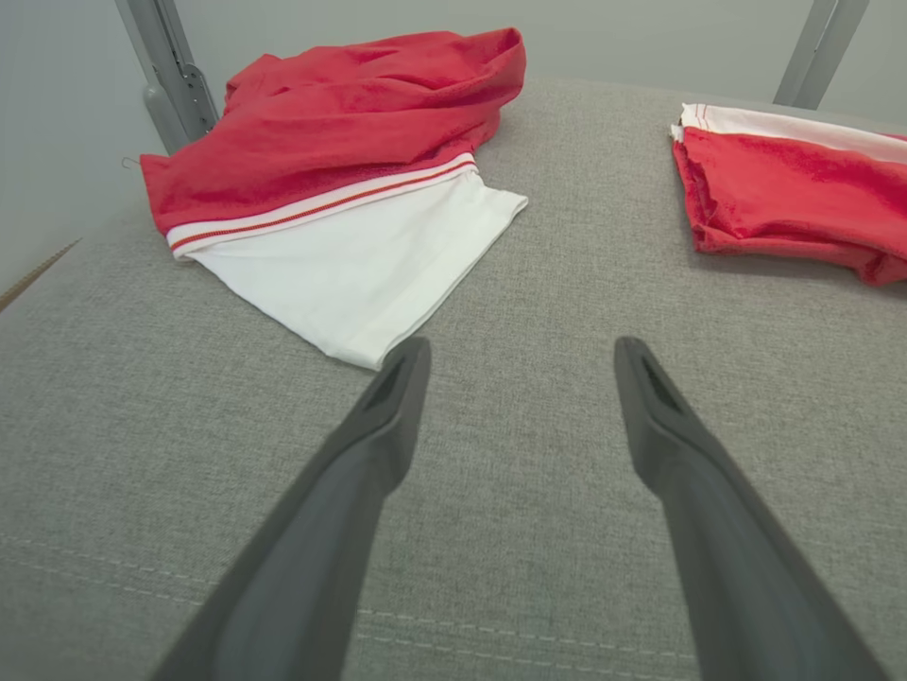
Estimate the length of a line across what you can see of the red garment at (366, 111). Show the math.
True size ≈ 22.3 cm
Edges: (146, 179), (524, 63)
Apparent size = √((524 - 146)² + (179 - 63)²) = 395 px
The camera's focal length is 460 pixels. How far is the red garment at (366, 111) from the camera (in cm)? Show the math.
Depth = focal length · true size / apparent size = 460 · 22.3 / 395 = 26.0 cm
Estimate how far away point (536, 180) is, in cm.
28.4
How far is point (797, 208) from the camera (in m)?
0.255
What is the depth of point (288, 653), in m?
0.054
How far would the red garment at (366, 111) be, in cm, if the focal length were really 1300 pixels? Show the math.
Depth = focal length · true size / apparent size = 1300 · 22.3 / 395 = 73.4 cm
